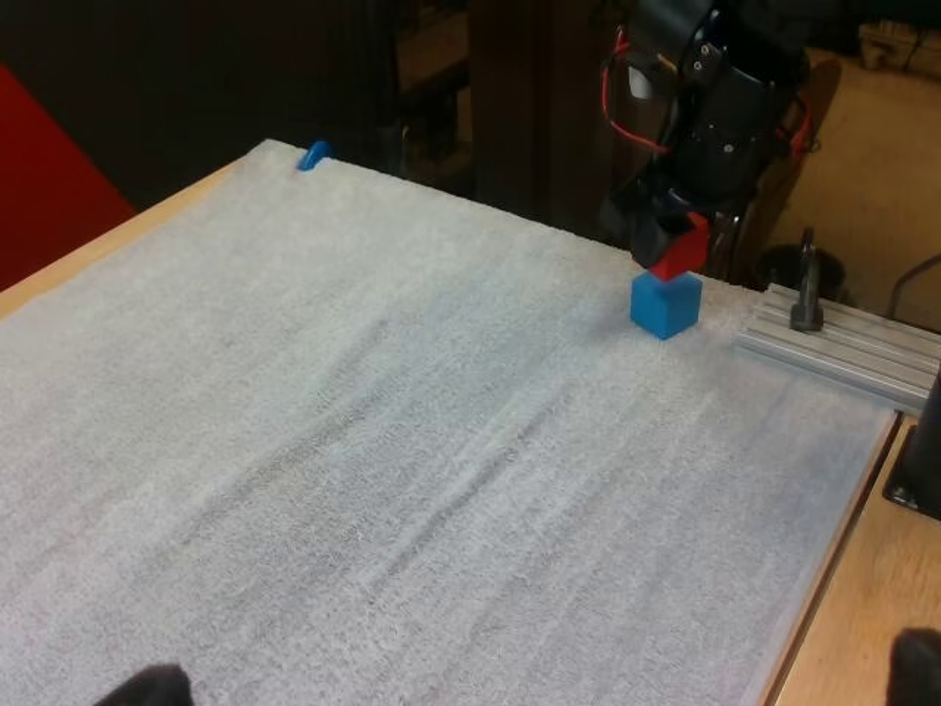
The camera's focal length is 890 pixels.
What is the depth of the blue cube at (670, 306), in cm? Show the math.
Real size ~ 5.5 cm
Edge pixels: (629, 305), (698, 307)
Apparent size = sqrt((698 - 629)**2 + (307 - 305)**2) = 69 px
Distance = focal length * real size / apparent size = 890 * 5.5 / 69 = 70.9 cm
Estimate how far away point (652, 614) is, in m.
0.527
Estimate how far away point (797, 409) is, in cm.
65.8
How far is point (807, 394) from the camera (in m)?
0.669
